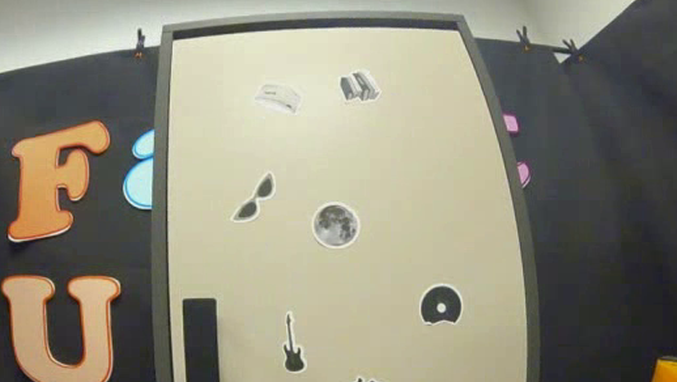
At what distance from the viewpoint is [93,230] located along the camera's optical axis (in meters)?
0.803

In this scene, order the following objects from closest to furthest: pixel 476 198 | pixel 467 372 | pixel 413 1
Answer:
pixel 467 372
pixel 476 198
pixel 413 1

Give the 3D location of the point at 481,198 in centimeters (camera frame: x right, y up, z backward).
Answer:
(15.5, -0.7, -43.2)

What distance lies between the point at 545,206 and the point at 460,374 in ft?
2.118

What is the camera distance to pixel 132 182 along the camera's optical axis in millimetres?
879

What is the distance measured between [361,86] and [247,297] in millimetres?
284

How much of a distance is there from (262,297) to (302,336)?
57 millimetres

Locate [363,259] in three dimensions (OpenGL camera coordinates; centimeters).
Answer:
(2.6, -7.4, -39.7)

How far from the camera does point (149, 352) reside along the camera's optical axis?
0.711 m

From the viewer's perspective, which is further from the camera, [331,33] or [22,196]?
[22,196]

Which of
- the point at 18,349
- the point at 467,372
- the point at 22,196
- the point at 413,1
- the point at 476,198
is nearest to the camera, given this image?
the point at 467,372

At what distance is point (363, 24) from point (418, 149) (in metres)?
0.201

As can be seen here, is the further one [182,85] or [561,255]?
[561,255]

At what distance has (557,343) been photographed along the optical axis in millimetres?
786

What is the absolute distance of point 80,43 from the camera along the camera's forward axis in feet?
4.873

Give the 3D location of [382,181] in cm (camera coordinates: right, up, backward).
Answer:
(4.5, 1.1, -42.4)

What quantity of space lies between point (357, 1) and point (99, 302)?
1782mm

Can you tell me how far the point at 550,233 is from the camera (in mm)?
864

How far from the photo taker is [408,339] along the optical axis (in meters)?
0.378

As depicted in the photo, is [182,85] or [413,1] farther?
[413,1]

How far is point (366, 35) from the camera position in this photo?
485 mm

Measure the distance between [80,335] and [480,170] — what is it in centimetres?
82.2

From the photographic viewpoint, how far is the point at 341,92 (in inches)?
17.85
